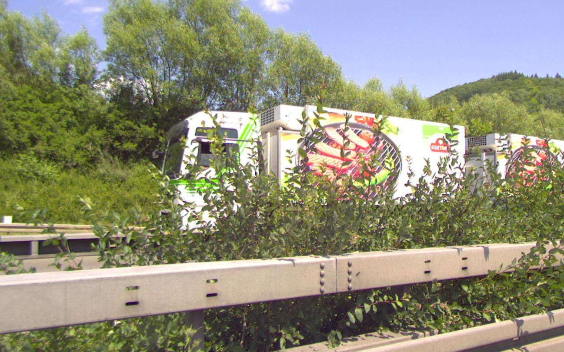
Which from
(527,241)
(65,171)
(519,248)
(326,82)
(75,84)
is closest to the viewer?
(326,82)

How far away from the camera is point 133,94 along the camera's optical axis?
28.4 metres

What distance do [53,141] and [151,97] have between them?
712 cm

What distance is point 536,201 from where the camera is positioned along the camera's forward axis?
397 cm

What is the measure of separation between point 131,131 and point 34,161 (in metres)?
5.10

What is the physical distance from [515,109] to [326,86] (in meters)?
40.9

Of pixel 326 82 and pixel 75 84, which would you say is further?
pixel 75 84

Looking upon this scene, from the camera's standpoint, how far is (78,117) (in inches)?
978

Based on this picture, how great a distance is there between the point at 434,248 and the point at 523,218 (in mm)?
1662

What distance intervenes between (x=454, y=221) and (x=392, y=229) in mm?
423

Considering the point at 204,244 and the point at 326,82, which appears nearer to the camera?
the point at 326,82

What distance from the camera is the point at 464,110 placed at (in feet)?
129

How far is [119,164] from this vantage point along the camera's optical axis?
23.9 meters

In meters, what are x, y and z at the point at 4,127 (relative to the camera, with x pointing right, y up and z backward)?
(-13.28, 2.22, -21.29)

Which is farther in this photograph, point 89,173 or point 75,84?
point 75,84

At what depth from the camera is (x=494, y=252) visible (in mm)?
2793

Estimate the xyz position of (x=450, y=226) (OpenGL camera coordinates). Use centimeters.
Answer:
(117, -34, -291)

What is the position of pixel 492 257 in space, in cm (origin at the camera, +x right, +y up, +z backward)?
(140, -52, -276)

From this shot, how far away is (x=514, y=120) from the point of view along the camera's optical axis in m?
36.6

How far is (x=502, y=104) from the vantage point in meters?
37.2

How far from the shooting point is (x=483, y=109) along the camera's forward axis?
37272mm

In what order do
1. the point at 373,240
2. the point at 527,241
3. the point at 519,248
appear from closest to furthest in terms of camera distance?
the point at 373,240 → the point at 519,248 → the point at 527,241

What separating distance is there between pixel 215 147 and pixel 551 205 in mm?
2681
